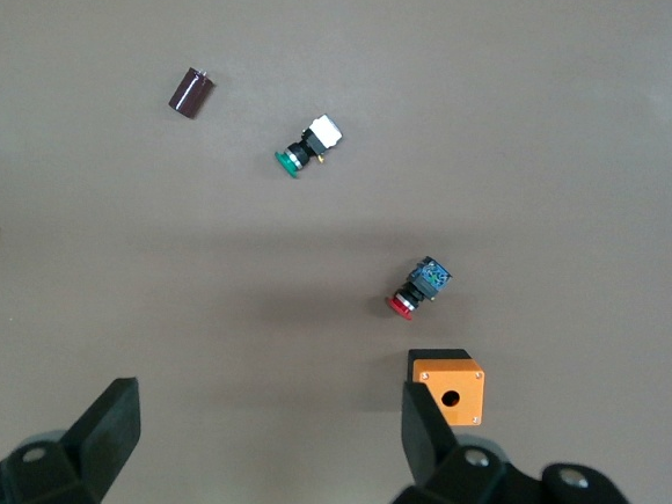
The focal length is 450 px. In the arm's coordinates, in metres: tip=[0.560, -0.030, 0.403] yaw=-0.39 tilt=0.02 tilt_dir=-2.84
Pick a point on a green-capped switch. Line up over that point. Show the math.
Green-capped switch: at (309, 146)
Where the gripper would land: (297, 234)
Offset right in the image ≈ 0.016 m
Offset up in the image ≈ 0.107 m
Image right, in the arm's axes = (cos(yaw), sin(yaw)) = (cos(-0.39), sin(-0.39)) = (0.925, -0.380)
Image up, in the arm's axes = (-sin(yaw), cos(yaw)) = (0.380, 0.925)
Move = offset right · image right + offset up · image up = 0.016 · (0.925, -0.380) + 0.107 · (0.380, 0.925) = (0.055, 0.093) m
New position = tip + move = (0.560, -0.030) + (0.055, 0.093) = (0.615, 0.063) m
Length of the move = √(0.055² + 0.093²) = 0.108 m
Lined up already (within 0.02 m)? 0.108 ≥ 0.02, so no
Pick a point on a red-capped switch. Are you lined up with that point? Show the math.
Red-capped switch: at (418, 287)
Where the gripper would land: (297, 234)
Offset right in the image ≈ 0.149 m
Offset up in the image ≈ -0.064 m
Image right, in the arm's axes = (cos(yaw), sin(yaw)) = (cos(-0.39), sin(-0.39)) = (0.925, -0.380)
Image up, in the arm's axes = (-sin(yaw), cos(yaw)) = (0.380, 0.925)
Move = offset right · image right + offset up · image up = 0.149 · (0.925, -0.380) + (-0.064) · (0.380, 0.925) = (0.114, -0.116) m
New position = tip + move = (0.560, -0.030) + (0.114, -0.116) = (0.674, -0.146) m
Length of the move = √(0.114² + (-0.116)²) = 0.163 m
Lined up (within 0.02 m)? 0.163 ≥ 0.02, so no
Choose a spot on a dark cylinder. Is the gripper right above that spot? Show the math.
Dark cylinder: at (191, 93)
Where the gripper would land: (297, 234)
Offset right in the image ≈ -0.119 m
Offset up in the image ≈ 0.169 m
Image right, in the arm's axes = (cos(yaw), sin(yaw)) = (cos(-0.39), sin(-0.39)) = (0.925, -0.380)
Image up, in the arm's axes = (-sin(yaw), cos(yaw)) = (0.380, 0.925)
Move = offset right · image right + offset up · image up = -0.119 · (0.925, -0.380) + 0.169 · (0.380, 0.925) = (-0.046, 0.202) m
New position = tip + move = (0.560, -0.030) + (-0.046, 0.202) = (0.514, 0.172) m
Length of the move = √((-0.046)² + 0.202²) = 0.207 m
Lined up (within 0.02 m)? 0.207 ≥ 0.02, so no
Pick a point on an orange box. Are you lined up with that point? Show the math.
Orange box: at (448, 386)
Where the gripper would land: (297, 234)
Offset right in the image ≈ 0.179 m
Offset up in the image ≈ -0.176 m
Image right, in the arm's axes = (cos(yaw), sin(yaw)) = (cos(-0.39), sin(-0.39)) = (0.925, -0.380)
Image up, in the arm's axes = (-sin(yaw), cos(yaw)) = (0.380, 0.925)
Move = offset right · image right + offset up · image up = 0.179 · (0.925, -0.380) + (-0.176) · (0.380, 0.925) = (0.099, -0.231) m
New position = tip + move = (0.560, -0.030) + (0.099, -0.231) = (0.659, -0.261) m
Length of the move = √(0.099² + (-0.231)²) = 0.251 m
Lined up (within 0.02 m)? 0.251 ≥ 0.02, so no
